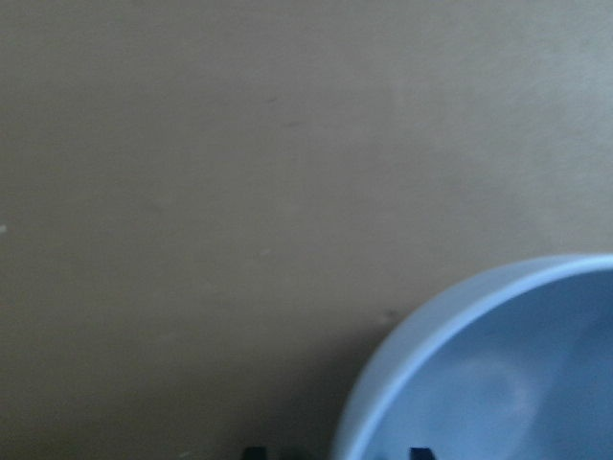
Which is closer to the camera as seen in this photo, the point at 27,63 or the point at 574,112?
the point at 27,63

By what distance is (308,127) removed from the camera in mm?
143

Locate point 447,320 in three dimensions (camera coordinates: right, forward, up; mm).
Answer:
(47, 149, -29)

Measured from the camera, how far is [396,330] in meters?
0.157

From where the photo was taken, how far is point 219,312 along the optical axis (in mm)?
149

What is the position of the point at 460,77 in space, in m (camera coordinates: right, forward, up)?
(0.050, 0.147, 0.051)

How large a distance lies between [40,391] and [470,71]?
0.176 metres

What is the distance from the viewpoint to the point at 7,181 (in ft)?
0.444

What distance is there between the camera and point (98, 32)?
0.132 metres

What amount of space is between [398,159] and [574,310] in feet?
0.277

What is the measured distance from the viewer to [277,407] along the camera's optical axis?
0.156 metres

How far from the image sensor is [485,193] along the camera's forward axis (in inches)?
6.04

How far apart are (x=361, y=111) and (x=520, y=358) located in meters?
0.105

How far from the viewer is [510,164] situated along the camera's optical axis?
0.153 meters

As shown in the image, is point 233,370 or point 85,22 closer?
point 85,22

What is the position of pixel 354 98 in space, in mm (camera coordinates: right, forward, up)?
(15, 144, 43)

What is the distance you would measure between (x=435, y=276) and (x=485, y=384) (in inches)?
1.76

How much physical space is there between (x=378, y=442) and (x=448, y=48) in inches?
5.32

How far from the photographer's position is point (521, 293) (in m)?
0.153

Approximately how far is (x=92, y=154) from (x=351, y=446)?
0.125m

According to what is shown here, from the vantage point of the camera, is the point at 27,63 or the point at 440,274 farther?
the point at 440,274
